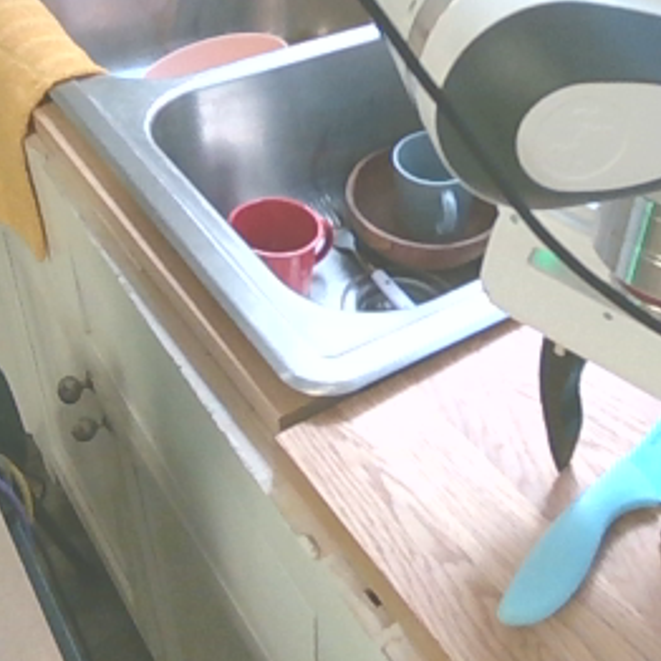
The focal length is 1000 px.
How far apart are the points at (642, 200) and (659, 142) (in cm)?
6.5
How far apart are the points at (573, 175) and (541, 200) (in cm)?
1.6
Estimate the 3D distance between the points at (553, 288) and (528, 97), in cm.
19.0
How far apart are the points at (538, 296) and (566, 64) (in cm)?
20.5
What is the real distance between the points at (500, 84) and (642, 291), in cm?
15.7
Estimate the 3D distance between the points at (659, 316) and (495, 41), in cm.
19.3
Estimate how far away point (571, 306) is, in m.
0.504
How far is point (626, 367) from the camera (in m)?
0.494
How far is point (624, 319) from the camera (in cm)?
48.4
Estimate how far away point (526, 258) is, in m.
0.513
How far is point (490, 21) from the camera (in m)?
0.345
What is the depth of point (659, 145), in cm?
35.7
